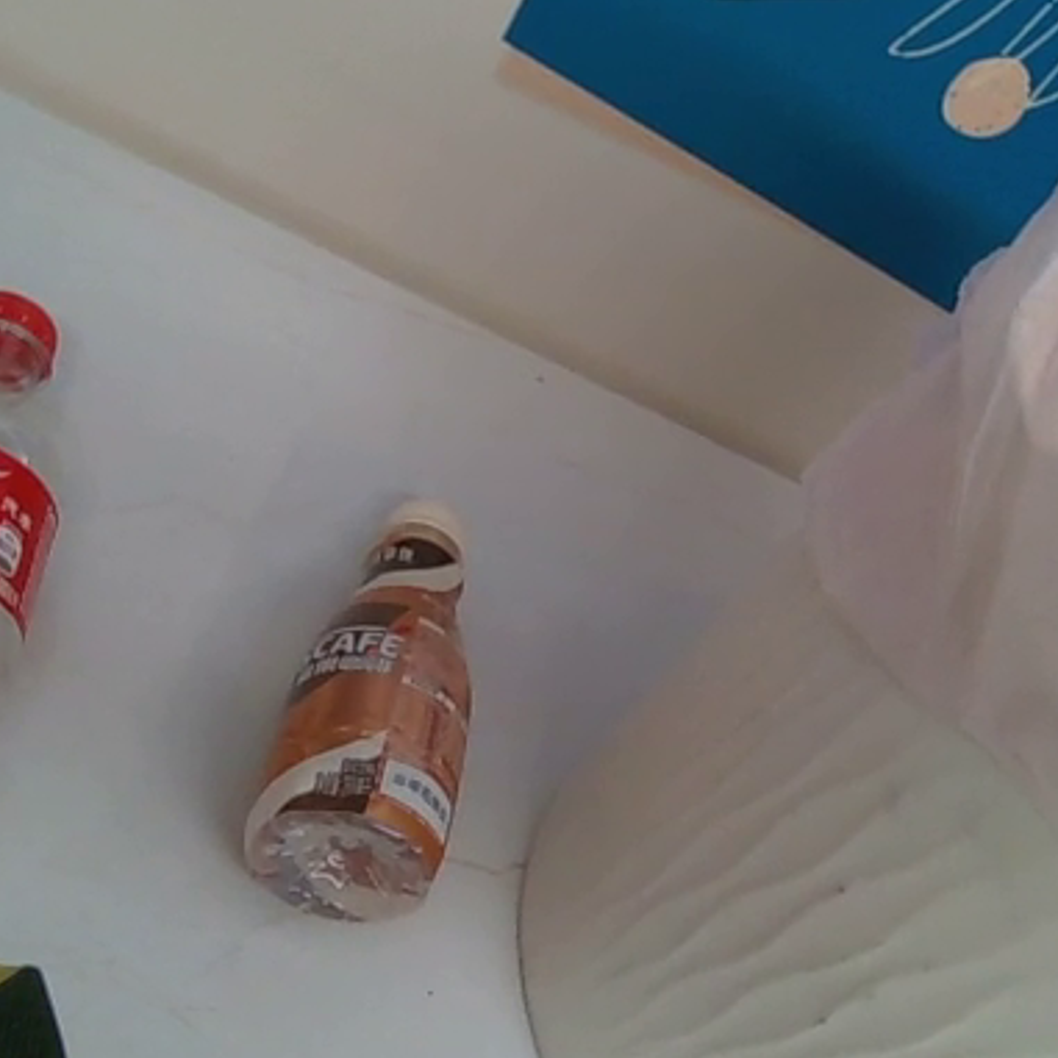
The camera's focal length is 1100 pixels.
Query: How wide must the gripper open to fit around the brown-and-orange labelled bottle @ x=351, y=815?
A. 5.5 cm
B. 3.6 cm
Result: A.
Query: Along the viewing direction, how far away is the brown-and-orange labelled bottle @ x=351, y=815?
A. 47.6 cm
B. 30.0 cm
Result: B.
